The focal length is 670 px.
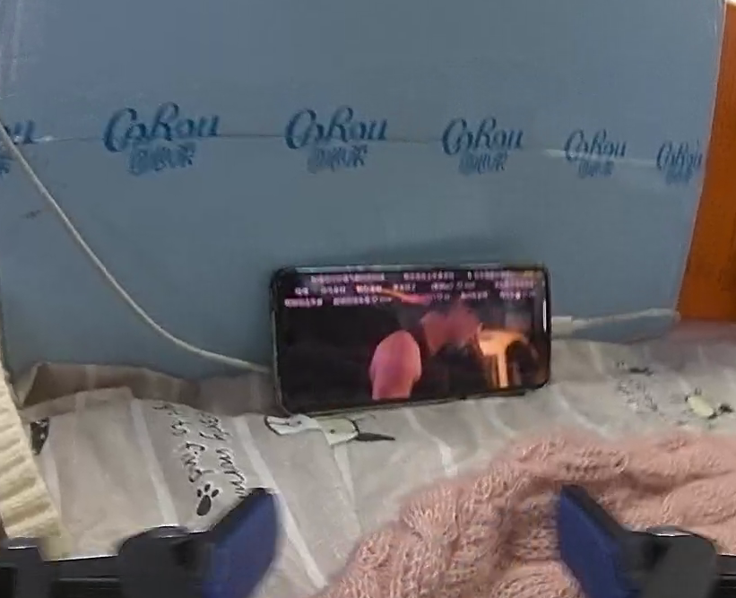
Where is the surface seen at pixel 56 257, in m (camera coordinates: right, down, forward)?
(-0.147, -0.021, 0.292)

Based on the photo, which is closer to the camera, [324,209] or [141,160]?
[141,160]

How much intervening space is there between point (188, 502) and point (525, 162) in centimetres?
26.7

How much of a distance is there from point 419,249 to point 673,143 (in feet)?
0.70

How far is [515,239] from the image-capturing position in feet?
1.30

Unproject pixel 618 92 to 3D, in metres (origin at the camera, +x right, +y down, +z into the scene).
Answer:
(0.159, -0.136, 0.399)

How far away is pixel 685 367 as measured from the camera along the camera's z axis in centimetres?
43.2

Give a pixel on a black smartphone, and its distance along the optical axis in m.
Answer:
(413,340), 0.356 m

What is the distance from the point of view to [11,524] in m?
0.19

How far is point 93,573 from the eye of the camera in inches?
3.17

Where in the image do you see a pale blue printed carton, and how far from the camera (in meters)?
(346, 98), 0.328 meters

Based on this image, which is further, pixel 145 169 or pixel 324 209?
pixel 324 209

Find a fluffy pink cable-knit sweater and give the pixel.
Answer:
(731, 510)

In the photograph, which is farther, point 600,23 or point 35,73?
point 600,23

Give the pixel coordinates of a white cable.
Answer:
[56,208]

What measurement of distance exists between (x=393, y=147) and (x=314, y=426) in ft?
0.49

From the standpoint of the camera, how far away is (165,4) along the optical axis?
10.92 inches

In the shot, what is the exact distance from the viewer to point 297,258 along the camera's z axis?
34.3 centimetres

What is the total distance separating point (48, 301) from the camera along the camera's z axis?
0.30 metres

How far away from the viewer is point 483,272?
14.67 inches

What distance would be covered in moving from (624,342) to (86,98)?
38.1 centimetres
